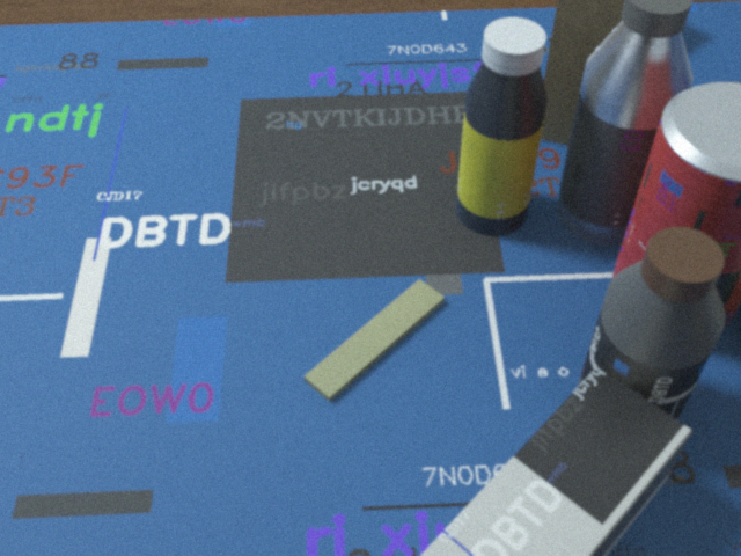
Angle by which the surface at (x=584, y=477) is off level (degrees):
0°
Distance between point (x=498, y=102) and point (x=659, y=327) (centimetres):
14.6 centimetres
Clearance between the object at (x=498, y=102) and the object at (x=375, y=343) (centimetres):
5.1 centimetres
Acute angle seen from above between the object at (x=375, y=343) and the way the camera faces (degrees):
45°
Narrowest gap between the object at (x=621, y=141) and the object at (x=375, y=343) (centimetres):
9.1 centimetres
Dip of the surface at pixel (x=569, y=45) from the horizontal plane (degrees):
90°
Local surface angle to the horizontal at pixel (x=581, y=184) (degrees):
90°
